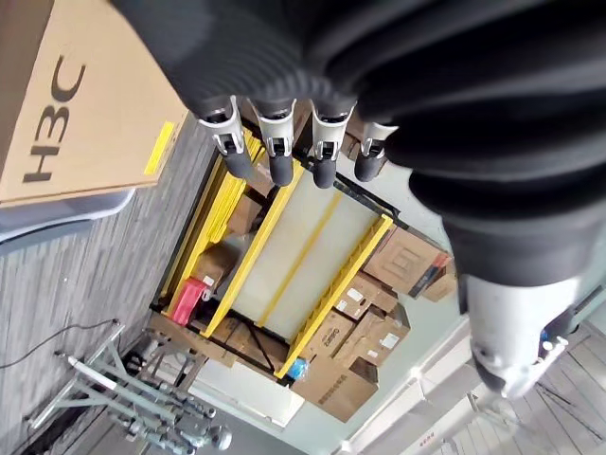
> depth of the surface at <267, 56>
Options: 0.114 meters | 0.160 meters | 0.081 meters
0.081 meters
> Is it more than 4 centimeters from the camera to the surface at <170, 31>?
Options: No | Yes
Yes
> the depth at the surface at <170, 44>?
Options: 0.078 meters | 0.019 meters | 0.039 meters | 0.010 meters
0.078 meters
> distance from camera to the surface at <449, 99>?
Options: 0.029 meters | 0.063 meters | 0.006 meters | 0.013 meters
0.063 meters
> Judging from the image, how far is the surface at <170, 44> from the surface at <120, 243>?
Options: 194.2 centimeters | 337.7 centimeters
194.2 centimeters
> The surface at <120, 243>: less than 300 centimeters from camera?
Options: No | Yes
Yes
